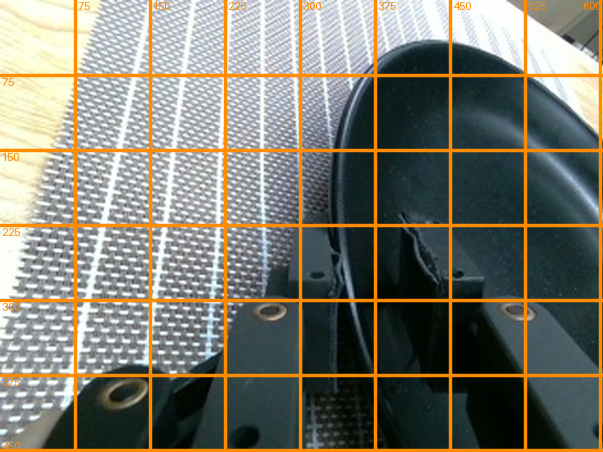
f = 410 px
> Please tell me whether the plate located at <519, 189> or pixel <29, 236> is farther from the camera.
the plate located at <519, 189>
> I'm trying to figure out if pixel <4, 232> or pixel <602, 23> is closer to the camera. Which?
pixel <4, 232>
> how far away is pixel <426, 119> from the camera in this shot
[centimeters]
around 15.9 cm
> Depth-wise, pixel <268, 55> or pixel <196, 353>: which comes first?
pixel <196, 353>
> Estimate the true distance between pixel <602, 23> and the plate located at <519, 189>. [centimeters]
around 195.1 cm
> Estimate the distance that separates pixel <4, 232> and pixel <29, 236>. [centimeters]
around 0.4 cm
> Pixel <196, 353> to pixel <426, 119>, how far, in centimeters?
around 12.2 cm
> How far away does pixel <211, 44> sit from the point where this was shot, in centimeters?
around 13.8 cm
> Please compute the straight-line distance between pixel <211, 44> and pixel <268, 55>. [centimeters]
around 2.1 cm
